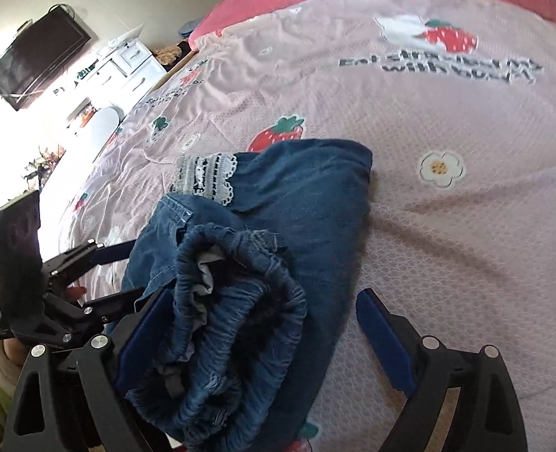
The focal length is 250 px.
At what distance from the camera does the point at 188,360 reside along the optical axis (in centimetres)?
9.4

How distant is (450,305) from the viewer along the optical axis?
0.093 m

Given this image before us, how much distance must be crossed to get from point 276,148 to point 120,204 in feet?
0.952

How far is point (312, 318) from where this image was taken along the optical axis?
0.109m

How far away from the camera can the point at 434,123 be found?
5.93 inches

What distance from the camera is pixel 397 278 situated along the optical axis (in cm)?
11.4

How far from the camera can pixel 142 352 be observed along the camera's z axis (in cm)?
7.2

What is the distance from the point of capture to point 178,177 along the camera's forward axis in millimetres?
187

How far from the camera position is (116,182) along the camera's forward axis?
38.7 centimetres

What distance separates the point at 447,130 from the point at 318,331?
164 millimetres

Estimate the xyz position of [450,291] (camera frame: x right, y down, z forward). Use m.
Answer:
(0.085, 0.032, 0.096)

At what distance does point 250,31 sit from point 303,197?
2.017ft

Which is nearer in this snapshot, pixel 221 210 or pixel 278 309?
pixel 278 309

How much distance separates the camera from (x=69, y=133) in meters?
1.046

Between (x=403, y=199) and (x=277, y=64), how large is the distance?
0.305m

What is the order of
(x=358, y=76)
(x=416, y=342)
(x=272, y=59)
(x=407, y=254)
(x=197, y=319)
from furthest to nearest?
(x=272, y=59), (x=358, y=76), (x=407, y=254), (x=197, y=319), (x=416, y=342)

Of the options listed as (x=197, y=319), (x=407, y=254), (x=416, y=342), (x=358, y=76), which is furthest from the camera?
(x=358, y=76)

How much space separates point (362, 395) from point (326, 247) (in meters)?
0.078

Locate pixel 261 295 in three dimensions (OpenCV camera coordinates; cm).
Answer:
(-0.6, 2.8, 9.7)

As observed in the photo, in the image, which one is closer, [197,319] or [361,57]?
[197,319]

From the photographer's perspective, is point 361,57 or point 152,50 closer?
point 361,57

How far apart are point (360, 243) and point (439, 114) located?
130 millimetres

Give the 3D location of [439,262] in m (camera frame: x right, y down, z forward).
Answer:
(0.083, 0.019, 0.106)
